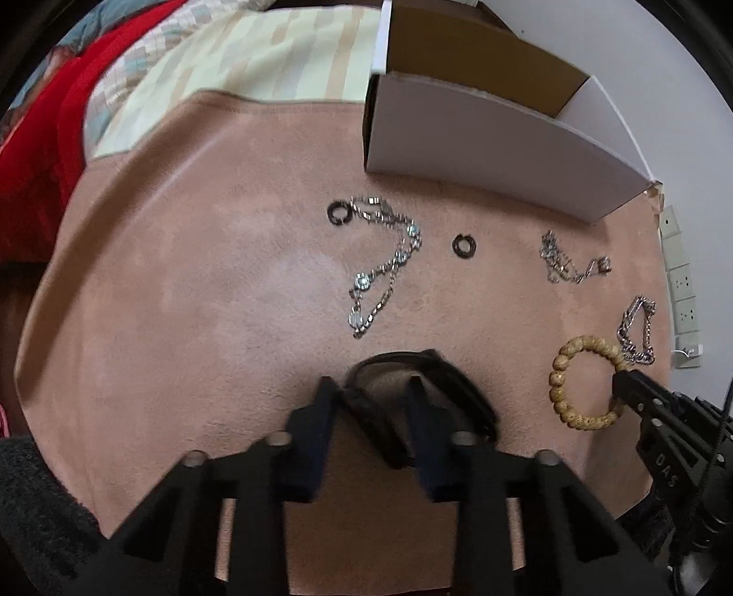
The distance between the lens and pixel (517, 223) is 156 millimetres.
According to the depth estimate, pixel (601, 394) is 137 millimetres from the camera.
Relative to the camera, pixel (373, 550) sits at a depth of 108 millimetres.
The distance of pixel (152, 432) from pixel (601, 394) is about 278 millimetres.
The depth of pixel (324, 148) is 156 millimetres.
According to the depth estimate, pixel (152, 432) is 111 millimetres from the camera.
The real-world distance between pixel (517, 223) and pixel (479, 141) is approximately 61 millimetres.
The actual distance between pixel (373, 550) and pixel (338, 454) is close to 64 millimetres.
